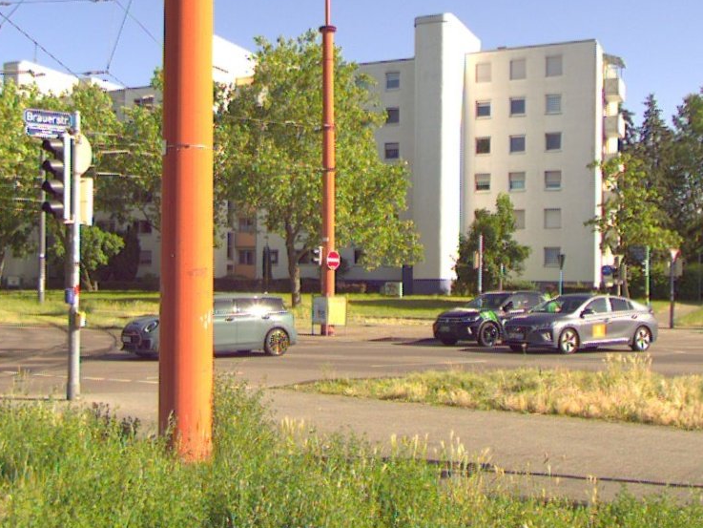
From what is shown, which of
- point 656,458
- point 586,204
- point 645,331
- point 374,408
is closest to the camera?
point 656,458

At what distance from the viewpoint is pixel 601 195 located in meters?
61.5

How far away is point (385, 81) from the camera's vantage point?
77.9 metres

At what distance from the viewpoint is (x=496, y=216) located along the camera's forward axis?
244 feet

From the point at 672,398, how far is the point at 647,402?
16.6 inches

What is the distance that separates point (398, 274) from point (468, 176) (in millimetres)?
9241

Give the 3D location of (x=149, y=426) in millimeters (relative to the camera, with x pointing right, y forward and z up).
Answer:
(-1741, 7903, -1341)

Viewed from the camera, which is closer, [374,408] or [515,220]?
[374,408]

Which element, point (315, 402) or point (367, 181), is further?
point (367, 181)

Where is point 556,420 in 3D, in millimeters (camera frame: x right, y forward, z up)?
(2205, 10591, -1646)

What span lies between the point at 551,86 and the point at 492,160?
6.75 m

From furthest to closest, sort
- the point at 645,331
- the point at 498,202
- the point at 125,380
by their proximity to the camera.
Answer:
the point at 498,202, the point at 645,331, the point at 125,380

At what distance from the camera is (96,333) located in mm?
27461

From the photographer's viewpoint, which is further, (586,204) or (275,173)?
(586,204)

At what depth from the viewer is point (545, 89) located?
73.5 meters

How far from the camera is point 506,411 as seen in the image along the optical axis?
36.7 ft

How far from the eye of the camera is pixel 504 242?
60.8 m

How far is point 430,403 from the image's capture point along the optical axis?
12.2 metres

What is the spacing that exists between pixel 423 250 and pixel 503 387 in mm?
59521

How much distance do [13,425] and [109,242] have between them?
69.4 m

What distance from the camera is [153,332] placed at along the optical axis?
296 inches

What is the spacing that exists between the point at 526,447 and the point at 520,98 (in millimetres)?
67363

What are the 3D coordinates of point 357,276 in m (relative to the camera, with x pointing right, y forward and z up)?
(0.31, 73.14, -0.89)
